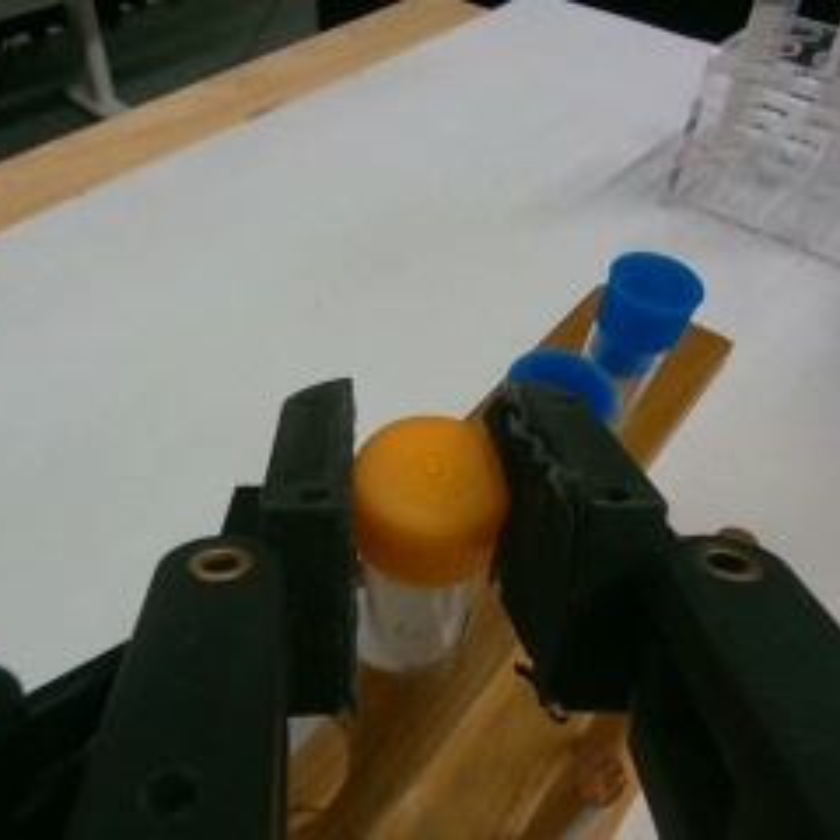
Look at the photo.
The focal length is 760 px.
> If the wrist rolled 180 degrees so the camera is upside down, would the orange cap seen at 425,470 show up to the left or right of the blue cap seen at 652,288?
right
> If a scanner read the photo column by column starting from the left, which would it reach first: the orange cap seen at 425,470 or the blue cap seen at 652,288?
the orange cap
